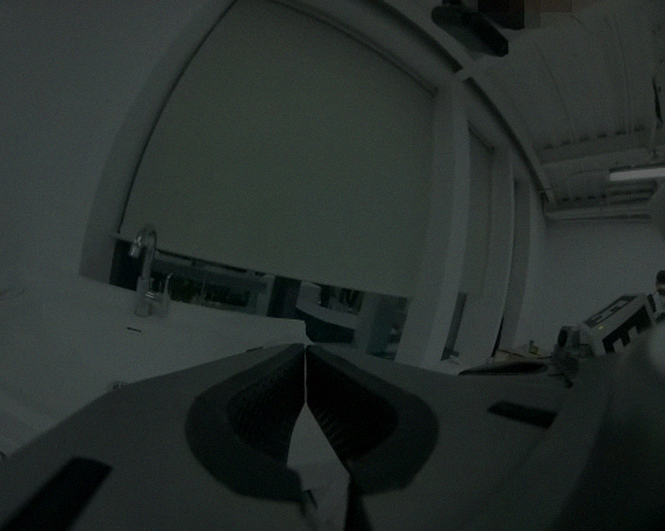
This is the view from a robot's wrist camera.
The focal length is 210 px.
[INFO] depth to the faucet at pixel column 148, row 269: 419 millimetres
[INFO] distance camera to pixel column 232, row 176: 712 millimetres
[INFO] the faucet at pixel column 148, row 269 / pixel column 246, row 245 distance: 399 millimetres
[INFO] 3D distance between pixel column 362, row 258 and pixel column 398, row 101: 1064 millimetres
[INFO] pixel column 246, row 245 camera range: 779 millimetres
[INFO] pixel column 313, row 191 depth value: 888 millimetres
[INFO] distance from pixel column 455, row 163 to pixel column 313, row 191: 997 millimetres
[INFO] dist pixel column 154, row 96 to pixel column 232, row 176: 467 millimetres
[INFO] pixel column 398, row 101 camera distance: 1096 millimetres
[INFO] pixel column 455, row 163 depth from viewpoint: 1173 millimetres
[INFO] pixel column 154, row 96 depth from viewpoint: 446 millimetres
